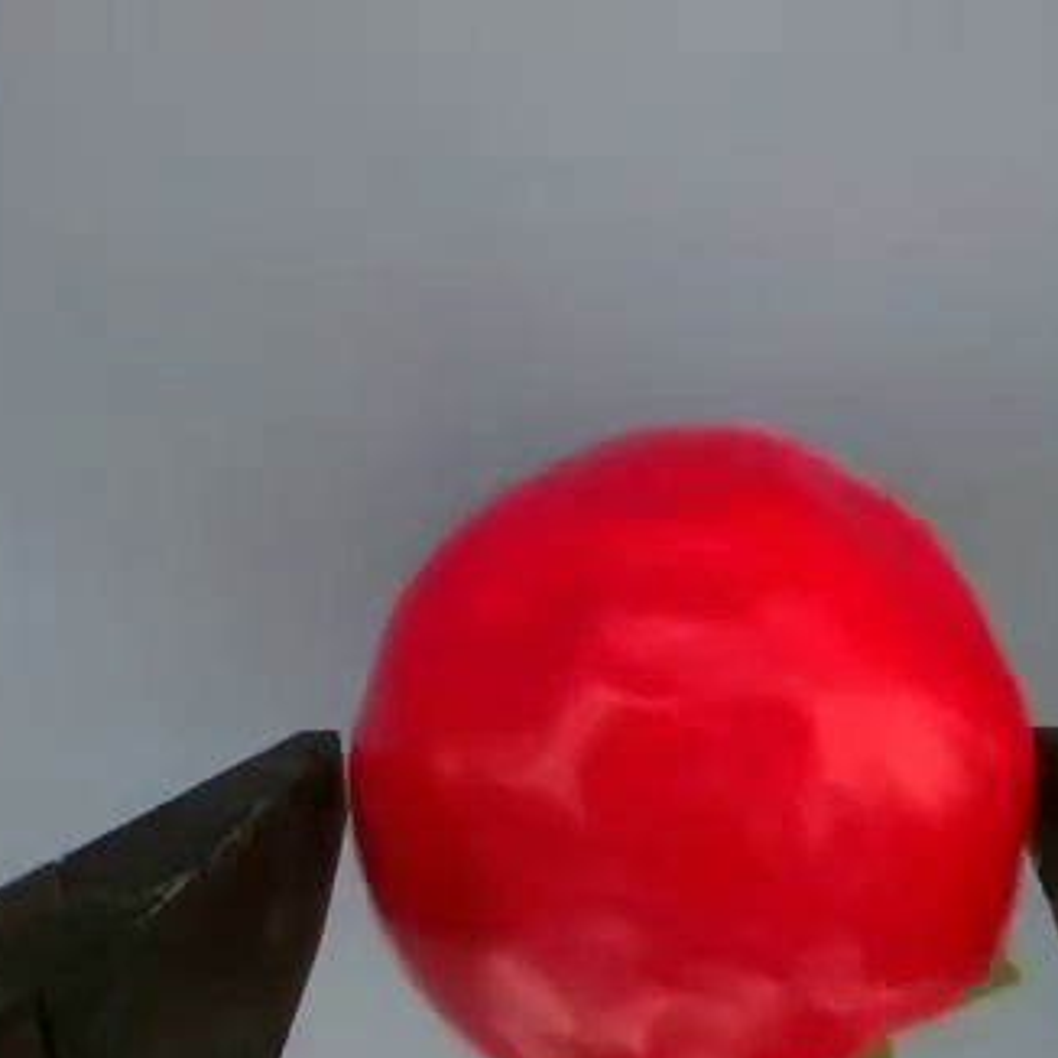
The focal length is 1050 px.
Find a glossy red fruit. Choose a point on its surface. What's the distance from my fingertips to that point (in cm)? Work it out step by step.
Where the fingertips would meet: at (680, 769), depth ≈ 10.9 cm
Glossy red fruit: at (692, 757), depth ≈ 8.4 cm
Forward = object depth - fingertip depth = 8.4 - 10.9 = -2.5 cm
Right of the fingertips ≈ -0.1 cm
Down from the fingertips ≈ -0.5 cm
Straight-line distance = sqrt(forward^2 + right^2 + down^2) = sqrt((-2.5)^2 + (-0.1)^2 + (-0.5)^2) = 2.6 cm
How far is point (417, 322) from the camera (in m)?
0.127
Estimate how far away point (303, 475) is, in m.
0.132
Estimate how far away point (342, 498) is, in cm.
13.3
